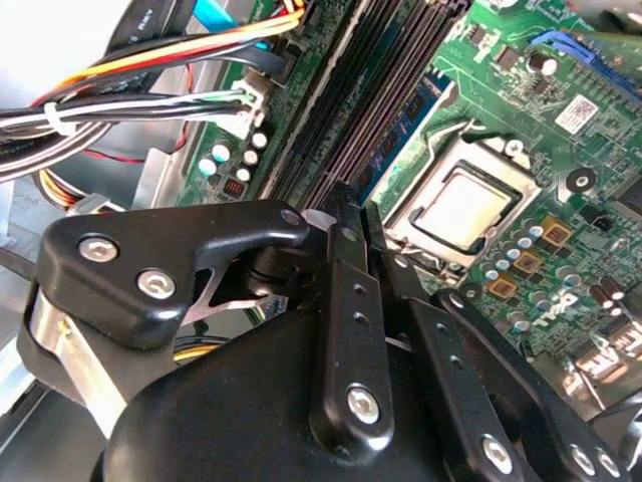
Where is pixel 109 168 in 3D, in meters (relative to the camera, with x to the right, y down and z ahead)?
(-0.107, -0.035, 0.201)

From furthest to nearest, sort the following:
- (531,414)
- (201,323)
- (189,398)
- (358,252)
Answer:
1. (201,323)
2. (358,252)
3. (531,414)
4. (189,398)

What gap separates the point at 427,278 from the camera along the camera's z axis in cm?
20.7

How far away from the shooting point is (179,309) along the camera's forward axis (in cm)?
7.2

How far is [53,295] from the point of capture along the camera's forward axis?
71mm

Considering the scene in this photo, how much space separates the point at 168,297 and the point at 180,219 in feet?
0.09

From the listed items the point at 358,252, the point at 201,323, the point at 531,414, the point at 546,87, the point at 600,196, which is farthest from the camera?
the point at 201,323

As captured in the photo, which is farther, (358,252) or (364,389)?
(358,252)

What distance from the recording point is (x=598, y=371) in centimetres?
22.3

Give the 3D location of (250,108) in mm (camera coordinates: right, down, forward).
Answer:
(-26, -48, 147)

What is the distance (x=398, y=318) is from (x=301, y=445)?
5.0cm

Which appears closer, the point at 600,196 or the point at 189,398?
the point at 189,398

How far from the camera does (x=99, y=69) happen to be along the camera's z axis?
113 mm

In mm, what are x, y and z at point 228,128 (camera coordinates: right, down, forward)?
(-33, -40, 145)

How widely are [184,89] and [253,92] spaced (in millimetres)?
53

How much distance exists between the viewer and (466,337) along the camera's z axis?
111 mm

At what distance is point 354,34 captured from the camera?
142 mm

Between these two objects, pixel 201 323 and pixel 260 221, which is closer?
pixel 260 221

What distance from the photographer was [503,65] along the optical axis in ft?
0.49

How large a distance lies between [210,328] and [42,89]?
0.516 ft

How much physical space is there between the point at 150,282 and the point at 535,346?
0.23 metres

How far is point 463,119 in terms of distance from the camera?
16.3cm

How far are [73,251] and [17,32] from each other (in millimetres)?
162
